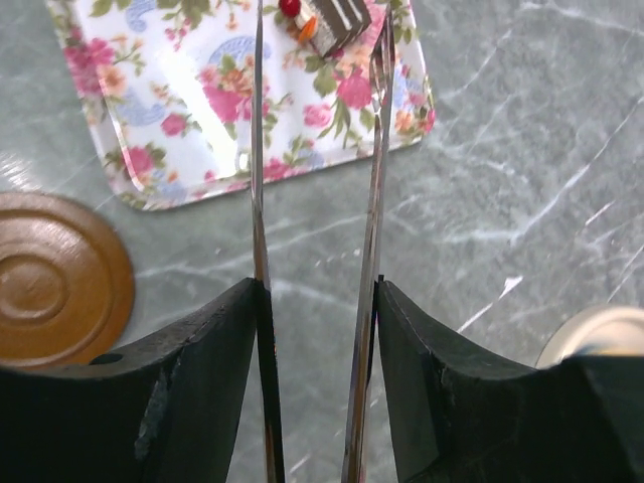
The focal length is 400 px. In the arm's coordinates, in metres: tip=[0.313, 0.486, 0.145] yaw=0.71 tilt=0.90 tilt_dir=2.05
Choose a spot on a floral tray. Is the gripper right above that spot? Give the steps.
Floral tray: at (162, 67)
Going straight down, the gripper lands at: (274, 265)
Error right in the image ≈ -0.069 m
Error up in the image ≈ 0.121 m
Image right, in the arm's axes = (cos(yaw), sin(yaw)) = (cos(0.71), sin(0.71)) = (0.758, 0.652)
Image up, in the arm's axes = (-sin(yaw), cos(yaw)) = (-0.652, 0.758)
Move = error right × image right + error up × image up = -0.069 × (0.758, 0.652) + 0.121 × (-0.652, 0.758) = (-0.131, 0.047) m
Target = tip + move = (0.313, 0.486) + (-0.131, 0.047) = (0.182, 0.533) m
Length of the move = √((-0.131)² + 0.047²) = 0.139 m
Lined up (within 0.02 m)? 0.139 ≥ 0.02, so no
